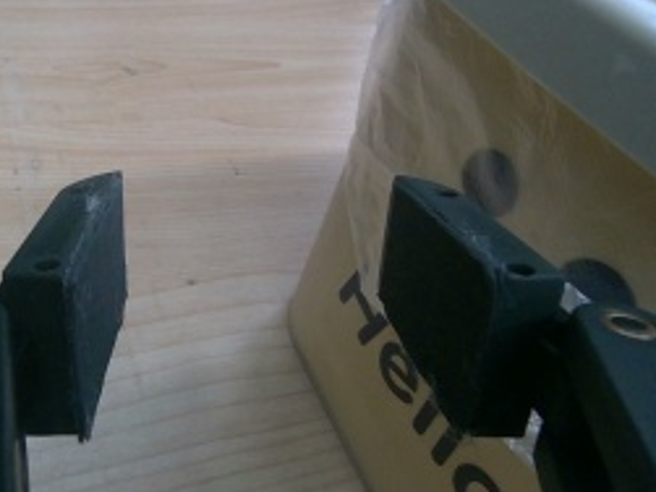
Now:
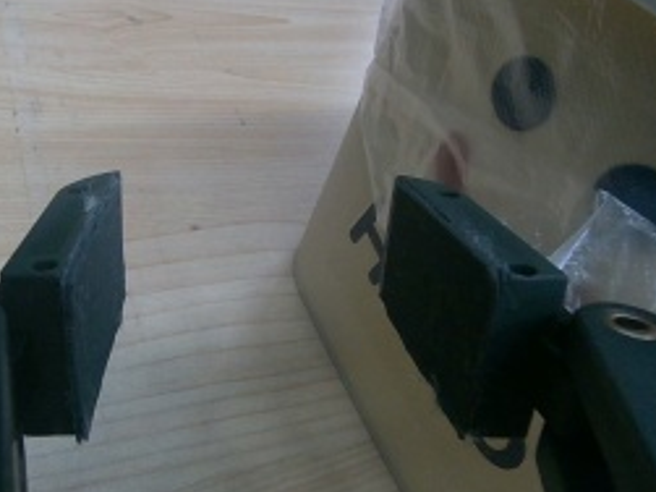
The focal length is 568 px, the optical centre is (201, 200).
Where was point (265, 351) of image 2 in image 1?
[261, 406]
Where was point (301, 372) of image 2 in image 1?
[297, 426]
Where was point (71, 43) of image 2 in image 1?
[69, 97]
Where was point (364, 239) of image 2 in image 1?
[352, 301]
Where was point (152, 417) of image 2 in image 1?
[153, 477]
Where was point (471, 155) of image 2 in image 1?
hidden
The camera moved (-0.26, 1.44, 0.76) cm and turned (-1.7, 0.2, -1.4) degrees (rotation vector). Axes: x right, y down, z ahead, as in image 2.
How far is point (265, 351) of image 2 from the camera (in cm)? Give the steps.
In image 1: (261, 406)
Lens distortion: small
Without the rotation = (261, 406) rotated by (1.7, -0.2, 1.4) degrees = (254, 388)
Shift in y = 388 - 351 = 37 px
Pixels from centre = 388 - 200 = 188 px
Depth = (focal length × move down - pixels from centre × move ahead) / shift = (568 × 1.44 - 188 × 0.76) / 37 = (817.92 - 142.88) / 37 = 675.04 / 37 = 18.2 cm
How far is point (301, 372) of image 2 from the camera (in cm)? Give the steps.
In image 1: (297, 426)
Lens distortion: small
Without the rotation = (297, 426) rotated by (1.7, -0.2, 1.4) degrees = (289, 409)
Shift in y = 409 - 372 = 37 px
Pixels from centre = 409 - 200 = 209 px
Depth = (focal length × move down - pixels from centre × move ahead) / shift = (568 × 1.44 - 209 × 0.76) / 37 = (817.92 - 158.84) / 37 = 659.08 / 37 = 17.8 cm
